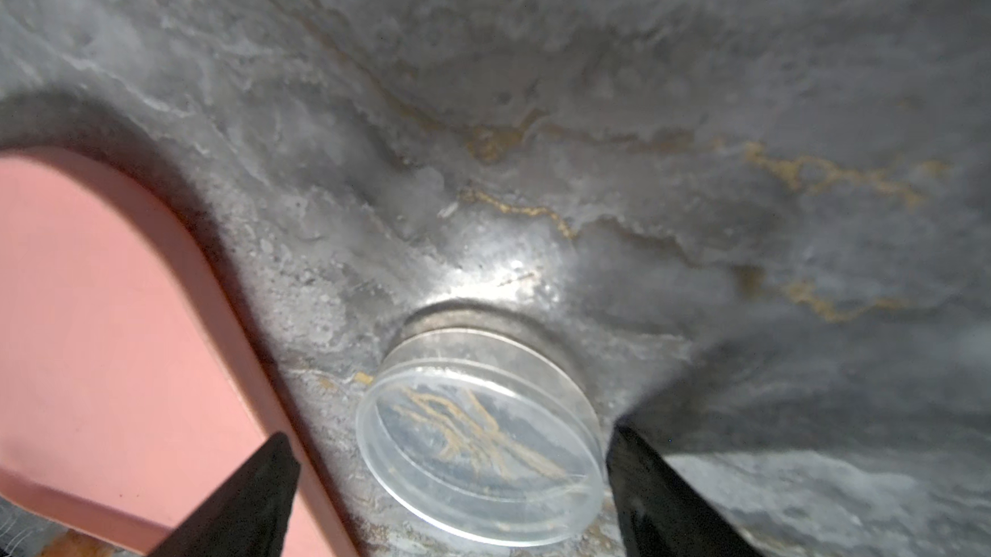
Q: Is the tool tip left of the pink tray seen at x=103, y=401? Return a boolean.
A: false
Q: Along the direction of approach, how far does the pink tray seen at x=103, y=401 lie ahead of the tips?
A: Around 5.3 cm forward.
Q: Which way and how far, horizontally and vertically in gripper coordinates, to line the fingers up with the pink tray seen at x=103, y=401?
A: You'd move 15.1 cm left and 4.3 cm down.
